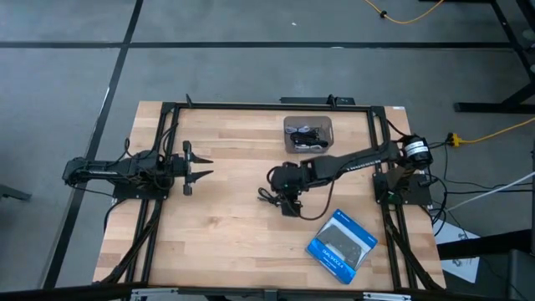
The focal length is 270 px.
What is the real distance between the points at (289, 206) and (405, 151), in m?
0.369
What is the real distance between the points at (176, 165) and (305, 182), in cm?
39.4
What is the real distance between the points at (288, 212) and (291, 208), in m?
0.016
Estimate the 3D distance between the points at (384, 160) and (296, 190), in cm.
27.6
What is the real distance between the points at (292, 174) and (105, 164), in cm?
61.3
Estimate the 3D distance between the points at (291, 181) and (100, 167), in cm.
62.1
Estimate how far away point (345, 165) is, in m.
0.709
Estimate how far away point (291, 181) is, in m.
0.752
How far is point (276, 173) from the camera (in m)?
0.784
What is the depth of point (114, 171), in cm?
86.2
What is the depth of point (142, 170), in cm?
83.7
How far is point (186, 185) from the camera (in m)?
0.857
